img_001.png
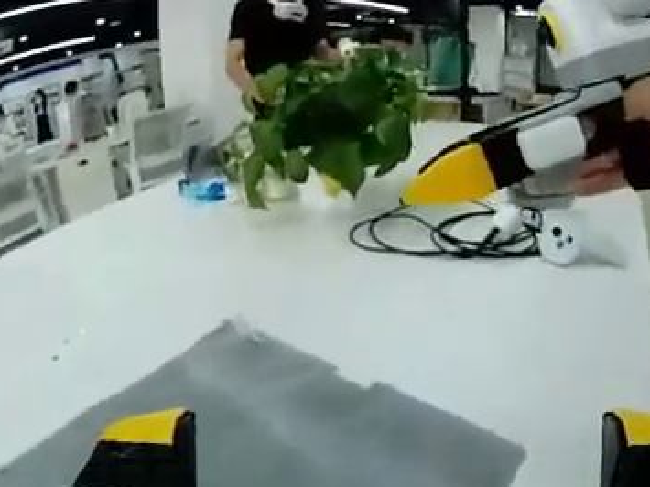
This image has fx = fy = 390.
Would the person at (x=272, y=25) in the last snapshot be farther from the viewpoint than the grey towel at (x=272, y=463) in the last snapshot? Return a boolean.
true
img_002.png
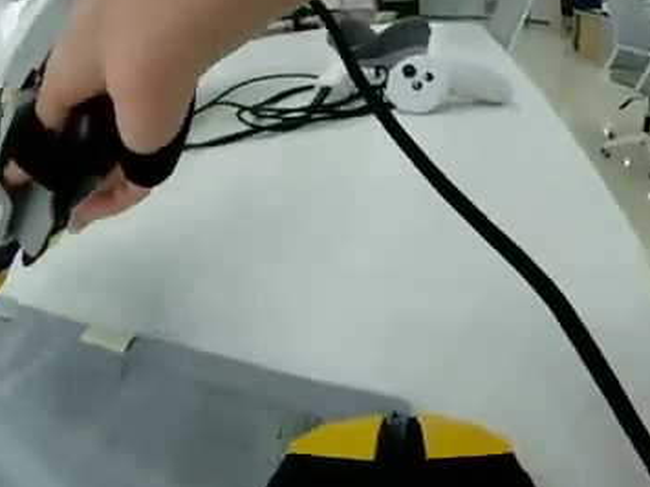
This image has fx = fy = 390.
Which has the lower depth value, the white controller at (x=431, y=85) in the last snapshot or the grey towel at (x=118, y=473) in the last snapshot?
I'd say the grey towel.
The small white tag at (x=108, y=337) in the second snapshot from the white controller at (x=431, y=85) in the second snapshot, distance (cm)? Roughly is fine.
About 35 centimeters.
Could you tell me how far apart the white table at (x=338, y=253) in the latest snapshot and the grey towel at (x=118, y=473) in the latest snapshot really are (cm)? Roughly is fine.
I get 15 centimeters.
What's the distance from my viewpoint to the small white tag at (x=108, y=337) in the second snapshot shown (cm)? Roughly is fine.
Roughly 18 centimeters.
